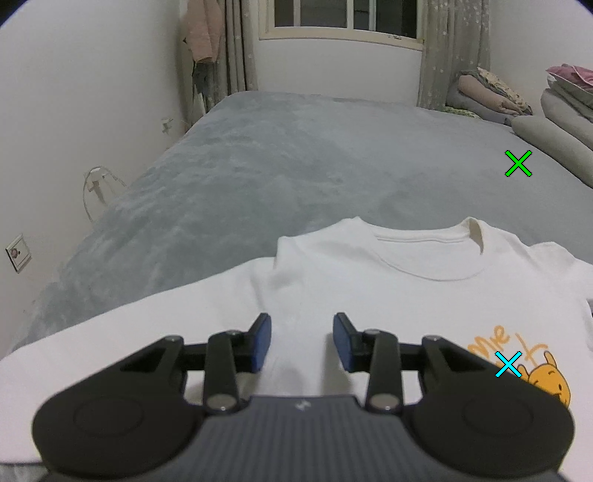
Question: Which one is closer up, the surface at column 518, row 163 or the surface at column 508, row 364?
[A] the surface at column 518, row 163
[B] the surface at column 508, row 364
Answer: B

